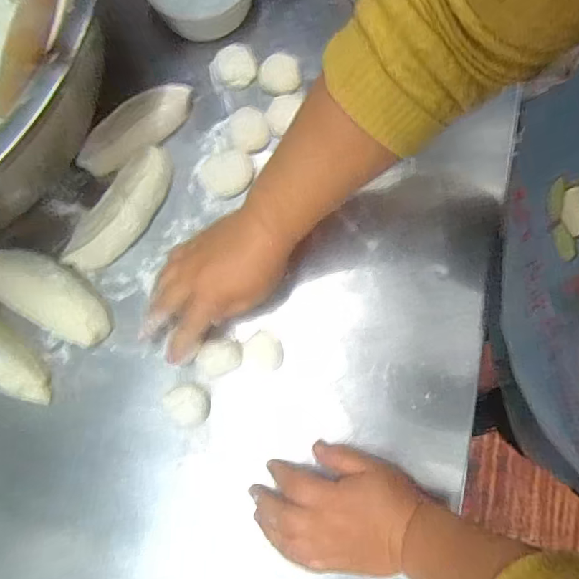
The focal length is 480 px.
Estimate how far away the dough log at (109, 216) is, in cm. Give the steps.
Endpoints: (168, 153), (75, 268)
Actual size ~ 14.6 cm
Size in pixels = sqrt((168 - 75)**2 + (268 - 153)**2) = 148 px
Depth = focal length * actual size / size in pixels = 480 * 14.6 / 148 = 47.4 cm
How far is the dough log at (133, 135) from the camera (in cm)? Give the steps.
Endpoints: (77, 165), (192, 89)
Actual size ~ 14.0 cm
Size in pixels = sqrt((192 - 77)**2 + (165 - 89)**2) = 138 px
Depth = focal length * actual size / size in pixels = 480 * 14.0 / 138 = 48.7 cm
